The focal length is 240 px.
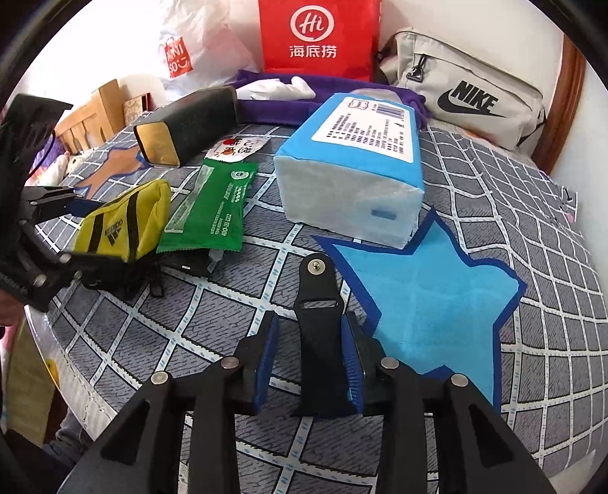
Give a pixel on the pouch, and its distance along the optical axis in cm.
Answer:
[125,224], 14.3 cm

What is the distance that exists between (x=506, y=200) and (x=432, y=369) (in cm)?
22.1

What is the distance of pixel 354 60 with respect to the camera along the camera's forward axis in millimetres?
336

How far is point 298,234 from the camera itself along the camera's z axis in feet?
0.525

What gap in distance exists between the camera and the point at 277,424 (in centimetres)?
8.8

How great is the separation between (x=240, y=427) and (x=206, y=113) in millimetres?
296

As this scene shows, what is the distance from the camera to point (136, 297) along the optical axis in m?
0.133

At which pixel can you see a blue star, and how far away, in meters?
(431, 304), 0.123 meters

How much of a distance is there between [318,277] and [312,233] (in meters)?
0.037

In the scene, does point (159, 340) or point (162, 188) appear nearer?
point (159, 340)

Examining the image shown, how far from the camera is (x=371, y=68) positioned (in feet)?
1.143

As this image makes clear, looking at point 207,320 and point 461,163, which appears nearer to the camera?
point 207,320

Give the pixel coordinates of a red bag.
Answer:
(318, 32)

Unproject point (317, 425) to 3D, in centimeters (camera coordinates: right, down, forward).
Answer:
(0.6, 8.3, 8.7)

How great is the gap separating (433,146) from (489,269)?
0.202m

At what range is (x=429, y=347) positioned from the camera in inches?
4.16

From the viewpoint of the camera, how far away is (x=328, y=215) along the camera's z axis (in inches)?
6.00

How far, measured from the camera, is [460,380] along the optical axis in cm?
5.8

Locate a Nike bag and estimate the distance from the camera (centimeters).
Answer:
(465,101), 28.9 centimeters

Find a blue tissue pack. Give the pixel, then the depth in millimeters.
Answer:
(354, 170), 120 millimeters

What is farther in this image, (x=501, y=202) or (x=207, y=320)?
(x=501, y=202)

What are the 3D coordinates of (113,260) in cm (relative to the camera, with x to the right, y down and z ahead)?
(-13.2, 0.7, 12.4)
